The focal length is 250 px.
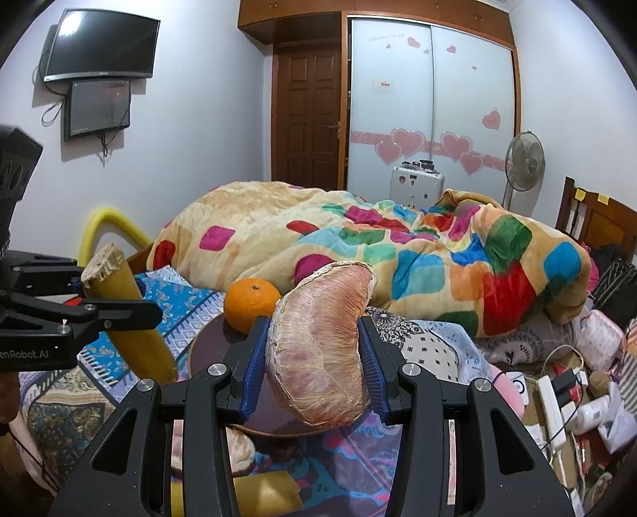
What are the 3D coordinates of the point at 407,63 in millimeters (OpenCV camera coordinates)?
(770, -1608, 1369)

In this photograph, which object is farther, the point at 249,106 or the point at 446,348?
the point at 249,106

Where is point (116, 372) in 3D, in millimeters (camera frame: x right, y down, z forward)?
(-221, 123, 192)

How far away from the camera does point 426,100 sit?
147.7cm

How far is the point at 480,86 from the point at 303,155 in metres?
1.967

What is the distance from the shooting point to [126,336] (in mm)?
117

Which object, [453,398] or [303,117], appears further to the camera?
[303,117]

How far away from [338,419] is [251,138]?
8.891 ft

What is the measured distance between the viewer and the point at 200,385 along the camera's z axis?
0.068 meters

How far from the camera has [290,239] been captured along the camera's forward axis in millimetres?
597

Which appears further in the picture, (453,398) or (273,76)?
(273,76)

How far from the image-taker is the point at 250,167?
2.426m

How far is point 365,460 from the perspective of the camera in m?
0.142

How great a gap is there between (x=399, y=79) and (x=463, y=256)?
5.673 ft

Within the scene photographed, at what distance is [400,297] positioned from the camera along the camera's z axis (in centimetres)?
48.0

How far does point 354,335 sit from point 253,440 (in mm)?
135

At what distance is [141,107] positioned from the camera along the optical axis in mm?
977

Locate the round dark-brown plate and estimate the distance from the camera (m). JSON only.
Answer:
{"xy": [211, 338], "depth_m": 0.247}
